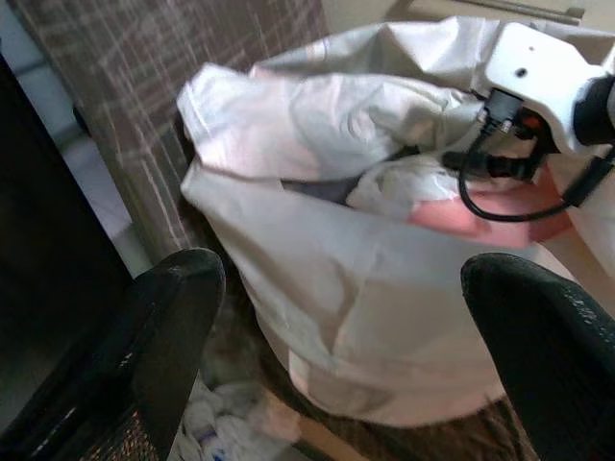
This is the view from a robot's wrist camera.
Prompt: Let me know the depth of point 591,228. A rough figure will do.
Response: 0.27 metres

Prompt: How far does the camera sit from point 294,380? A rough figure will do.
Response: 0.35 metres

Prompt: what depth is point 368,444 at
A rough figure will do.
Response: 0.42 metres

Prompt: How much distance separates the camera from point 253,419? A rough figure will do.
Response: 0.75 metres

Prompt: What is the depth value of point 130,127? A rough figure will do.
Response: 0.34 metres

Prompt: 0.04 metres — is point 523,268 closer than that to the camera? (yes/no)
Response: no

